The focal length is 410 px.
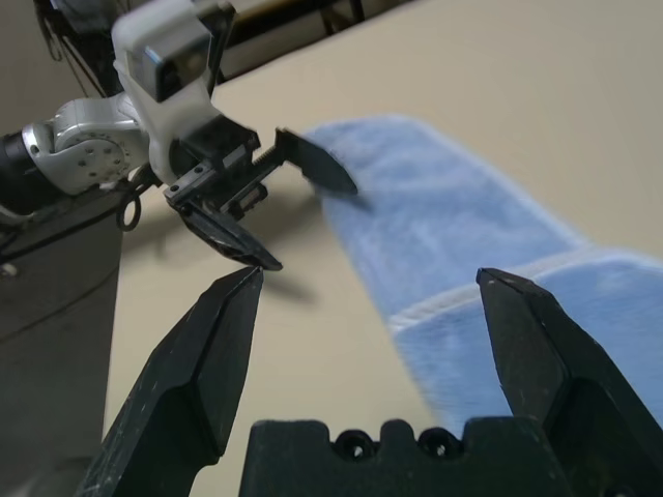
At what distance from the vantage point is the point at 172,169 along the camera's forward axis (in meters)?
0.309

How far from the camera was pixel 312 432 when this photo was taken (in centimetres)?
6.4

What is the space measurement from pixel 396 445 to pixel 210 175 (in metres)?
0.238

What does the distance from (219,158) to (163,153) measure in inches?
2.19

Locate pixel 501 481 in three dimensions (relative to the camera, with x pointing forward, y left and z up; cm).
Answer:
(5.7, -2.4, -3.3)

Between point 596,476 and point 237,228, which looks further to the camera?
point 237,228

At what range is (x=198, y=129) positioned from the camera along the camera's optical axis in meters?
0.290

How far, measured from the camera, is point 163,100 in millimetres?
255

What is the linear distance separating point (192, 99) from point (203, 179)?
0.202 ft

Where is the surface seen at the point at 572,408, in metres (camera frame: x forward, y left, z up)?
(0.077, -0.047, -0.030)

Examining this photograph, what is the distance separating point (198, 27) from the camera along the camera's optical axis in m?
0.234

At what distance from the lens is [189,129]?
0.291 meters

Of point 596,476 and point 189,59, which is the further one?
point 189,59

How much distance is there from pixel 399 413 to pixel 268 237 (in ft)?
0.571

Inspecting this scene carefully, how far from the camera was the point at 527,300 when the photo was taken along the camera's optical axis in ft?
0.313

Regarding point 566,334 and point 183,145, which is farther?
point 183,145

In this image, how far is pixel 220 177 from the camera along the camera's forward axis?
0.274 m

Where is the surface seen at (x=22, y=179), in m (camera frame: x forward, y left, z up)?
(0.311, 0.235, 0.053)

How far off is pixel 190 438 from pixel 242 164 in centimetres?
22.8

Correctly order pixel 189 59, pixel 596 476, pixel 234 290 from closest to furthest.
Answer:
pixel 596 476, pixel 234 290, pixel 189 59

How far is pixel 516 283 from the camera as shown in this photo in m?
0.107

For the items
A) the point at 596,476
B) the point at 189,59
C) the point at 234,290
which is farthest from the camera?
the point at 189,59
